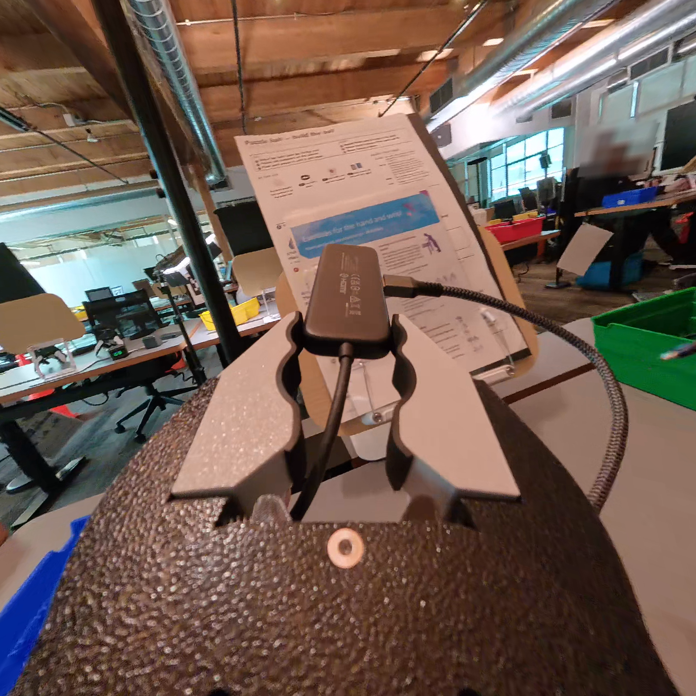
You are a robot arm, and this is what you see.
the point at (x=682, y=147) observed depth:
14.6 ft
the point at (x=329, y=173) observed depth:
1.4 ft
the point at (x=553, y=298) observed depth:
9.9 ft
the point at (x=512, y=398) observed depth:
1.6 ft
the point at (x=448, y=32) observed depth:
12.4 ft
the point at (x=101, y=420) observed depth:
8.7 ft
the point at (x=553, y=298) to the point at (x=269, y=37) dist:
14.0 ft
